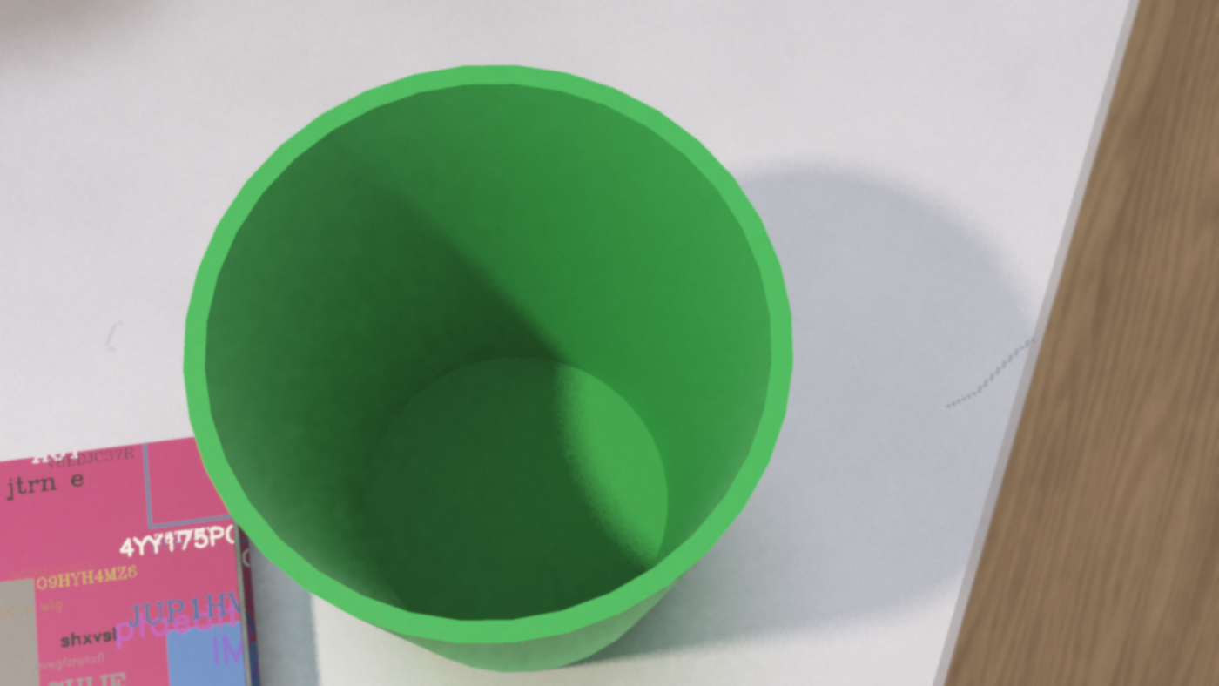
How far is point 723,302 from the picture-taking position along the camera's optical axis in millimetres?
334

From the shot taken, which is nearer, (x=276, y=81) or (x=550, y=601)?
(x=550, y=601)

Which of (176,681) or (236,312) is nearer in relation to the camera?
(236,312)

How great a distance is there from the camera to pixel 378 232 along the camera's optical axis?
35.0cm

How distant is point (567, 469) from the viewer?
0.395m

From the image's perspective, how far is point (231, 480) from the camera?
1.000ft

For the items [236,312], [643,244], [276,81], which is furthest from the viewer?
[276,81]

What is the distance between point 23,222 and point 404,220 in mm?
99

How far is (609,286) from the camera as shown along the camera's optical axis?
1.209 feet

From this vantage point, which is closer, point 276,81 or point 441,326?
point 441,326

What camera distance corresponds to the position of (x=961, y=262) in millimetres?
411

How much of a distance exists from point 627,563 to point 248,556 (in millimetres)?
66

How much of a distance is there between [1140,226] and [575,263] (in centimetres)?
93.2

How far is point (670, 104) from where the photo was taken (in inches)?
16.60

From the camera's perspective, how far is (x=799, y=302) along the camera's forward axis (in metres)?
0.409

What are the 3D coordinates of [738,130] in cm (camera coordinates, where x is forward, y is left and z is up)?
(42.0, -2.4, 4.0)

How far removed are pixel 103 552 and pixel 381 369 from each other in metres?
0.055

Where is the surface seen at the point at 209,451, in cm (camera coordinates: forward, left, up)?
(30.6, 5.4, -1.5)

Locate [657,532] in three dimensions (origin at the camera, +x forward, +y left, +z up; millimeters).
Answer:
(392, -8, -33)

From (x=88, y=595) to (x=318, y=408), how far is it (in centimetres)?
5.1

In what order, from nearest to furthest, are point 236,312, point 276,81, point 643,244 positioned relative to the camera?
point 236,312 < point 643,244 < point 276,81

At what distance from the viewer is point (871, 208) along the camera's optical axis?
0.415 meters

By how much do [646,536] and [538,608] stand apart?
0.074 feet
